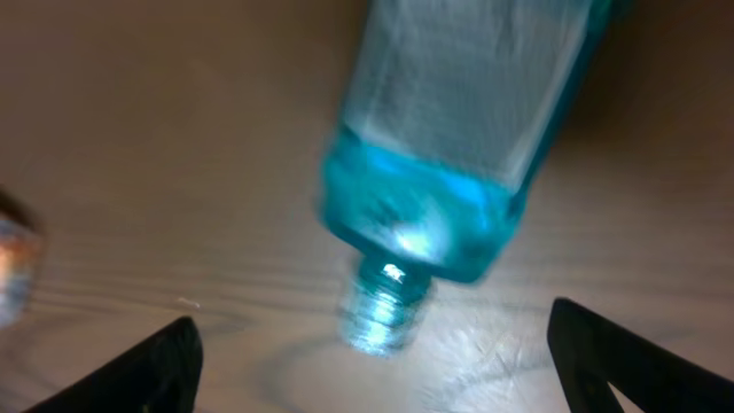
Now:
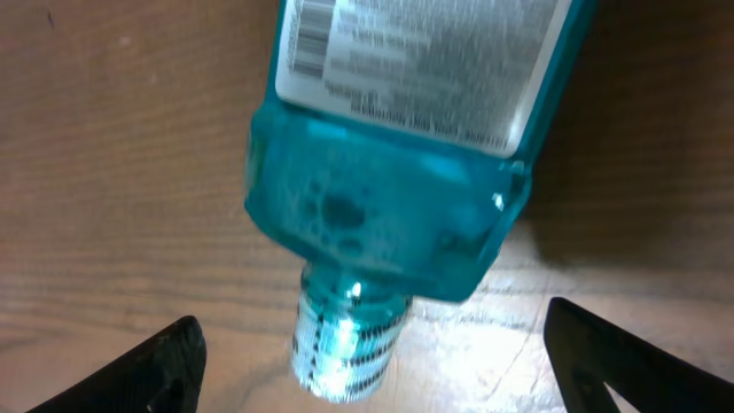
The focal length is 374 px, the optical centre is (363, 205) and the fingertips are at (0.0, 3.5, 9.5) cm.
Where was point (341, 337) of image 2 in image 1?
[380, 308]
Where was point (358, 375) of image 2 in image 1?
[392, 337]
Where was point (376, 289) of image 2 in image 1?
[411, 273]
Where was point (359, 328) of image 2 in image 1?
[395, 302]
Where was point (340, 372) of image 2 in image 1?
[378, 333]
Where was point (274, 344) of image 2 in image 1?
[311, 321]
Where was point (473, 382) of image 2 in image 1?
[472, 350]
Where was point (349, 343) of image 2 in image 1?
[387, 312]
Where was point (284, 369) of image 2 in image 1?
[322, 340]
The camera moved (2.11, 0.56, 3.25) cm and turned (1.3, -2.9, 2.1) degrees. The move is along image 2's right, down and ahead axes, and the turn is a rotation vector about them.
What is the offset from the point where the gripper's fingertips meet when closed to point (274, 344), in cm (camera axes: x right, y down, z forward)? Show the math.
Same point in image 1: (311, 321)
Lens distortion: small
With the camera's turn undone = (311, 321) rotated by (-1.3, 2.9, -2.1) degrees = (334, 331)
Disparity in x = 334 - 274 = 60 px
Pixels from centre = 334 - 363 = -29 px
Depth = (focal length * move right - pixels from centre * move ahead) / disparity = (374 * 2.11 - (-29) * 3.25) / 60 = (789.14 - (-94.25)) / 60 = 883.39 / 60 = 14.7 cm
Right of the camera = (x - centre x) * depth / focal length = (274 - 363) * 14.7 / 374 = -3.5 cm
Down from the camera = (y - centre y) * depth / focal length = (344 - 205) * 14.7 / 374 = 5.5 cm
From the fingertips = (right, down, depth) - fingertips = (-3.5, 5.5, 14.7) - (0.0, 3.5, 9.5) = (-3.5, 2.0, 5.2) cm
Between the fingers? no
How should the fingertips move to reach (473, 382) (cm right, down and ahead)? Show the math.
Same point in image 1: (472, 350)
Lens distortion: small
With the camera's turn undone = (472, 350) rotated by (-1.3, 2.9, -2.1) degrees = (500, 358)
Disparity in x = 500 - 473 = 27 px
Pixels from centre = 500 - 363 = 137 px
Depth = (focal length * move right - pixels from centre * move ahead) / disparity = (374 * 2.11 - 137 * 3.25) / 27 = (789.14 - 445.25) / 27 = 343.89 / 27 = 12.7 cm
Right of the camera = (x - centre x) * depth / focal length = (473 - 363) * 12.7 / 374 = 3.7 cm
Down from the camera = (y - centre y) * depth / focal length = (382 - 205) * 12.7 / 374 = 6.0 cm
From the fingertips = (right, down, depth) - fingertips = (3.7, 6.0, 12.7) - (0.0, 3.5, 9.5) = (3.7, 2.5, 3.2) cm
Between the fingers? no
